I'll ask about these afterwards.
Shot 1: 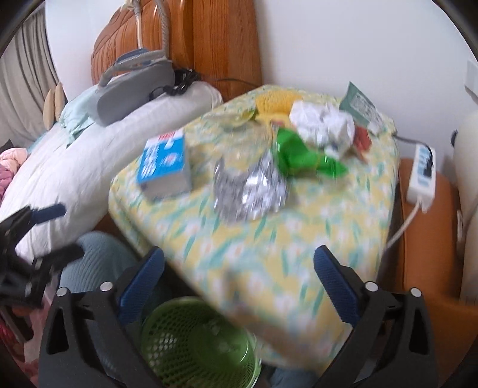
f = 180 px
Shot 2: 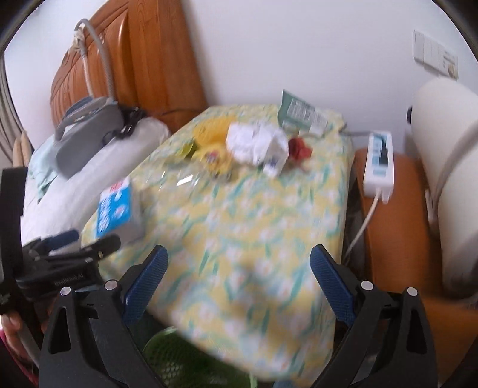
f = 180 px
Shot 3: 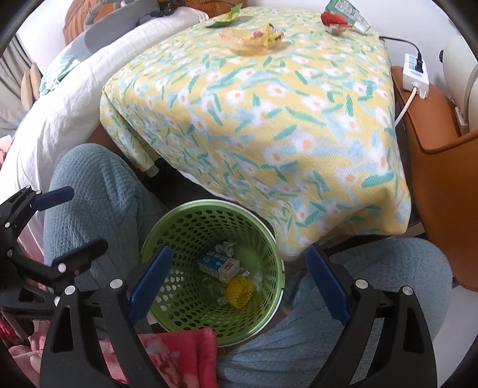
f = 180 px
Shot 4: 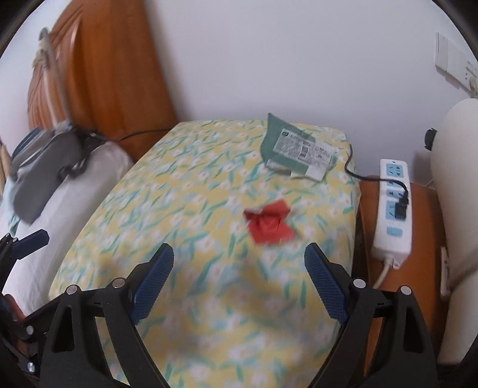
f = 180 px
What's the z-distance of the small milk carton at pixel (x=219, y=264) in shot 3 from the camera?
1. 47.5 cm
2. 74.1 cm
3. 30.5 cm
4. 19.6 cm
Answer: 1
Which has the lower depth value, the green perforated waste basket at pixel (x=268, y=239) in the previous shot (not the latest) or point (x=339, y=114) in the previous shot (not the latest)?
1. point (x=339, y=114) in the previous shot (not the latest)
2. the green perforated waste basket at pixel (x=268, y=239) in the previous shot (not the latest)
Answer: 1
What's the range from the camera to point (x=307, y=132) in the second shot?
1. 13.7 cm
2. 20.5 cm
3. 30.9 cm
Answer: 3
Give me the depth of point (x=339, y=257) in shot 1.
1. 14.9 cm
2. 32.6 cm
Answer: 1
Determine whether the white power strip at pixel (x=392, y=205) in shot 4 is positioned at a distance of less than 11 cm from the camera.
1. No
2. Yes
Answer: 1
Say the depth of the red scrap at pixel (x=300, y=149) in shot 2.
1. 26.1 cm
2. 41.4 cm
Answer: 1
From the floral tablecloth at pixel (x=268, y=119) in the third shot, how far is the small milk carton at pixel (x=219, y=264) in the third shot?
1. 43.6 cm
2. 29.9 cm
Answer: 1
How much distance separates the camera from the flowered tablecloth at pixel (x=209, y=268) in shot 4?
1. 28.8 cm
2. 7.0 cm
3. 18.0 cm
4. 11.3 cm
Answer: 3
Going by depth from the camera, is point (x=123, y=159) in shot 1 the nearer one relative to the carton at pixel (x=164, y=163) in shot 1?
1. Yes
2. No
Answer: 2
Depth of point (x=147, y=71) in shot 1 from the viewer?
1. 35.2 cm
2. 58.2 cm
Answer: 1
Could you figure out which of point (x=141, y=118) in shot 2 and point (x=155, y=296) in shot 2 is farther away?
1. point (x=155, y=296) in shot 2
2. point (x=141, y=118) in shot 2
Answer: 2
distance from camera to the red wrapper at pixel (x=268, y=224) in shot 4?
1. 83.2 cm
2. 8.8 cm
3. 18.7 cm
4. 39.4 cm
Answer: 3
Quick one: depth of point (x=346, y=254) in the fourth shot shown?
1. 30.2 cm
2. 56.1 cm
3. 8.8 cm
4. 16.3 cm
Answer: 4
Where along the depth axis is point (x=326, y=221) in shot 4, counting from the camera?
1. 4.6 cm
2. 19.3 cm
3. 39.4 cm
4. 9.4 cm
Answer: 2
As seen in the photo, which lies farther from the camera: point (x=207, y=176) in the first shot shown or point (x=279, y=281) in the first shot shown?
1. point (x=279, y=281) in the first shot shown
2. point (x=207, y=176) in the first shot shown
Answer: 2
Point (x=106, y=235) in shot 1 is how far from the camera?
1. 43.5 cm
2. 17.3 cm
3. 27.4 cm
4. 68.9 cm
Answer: 3
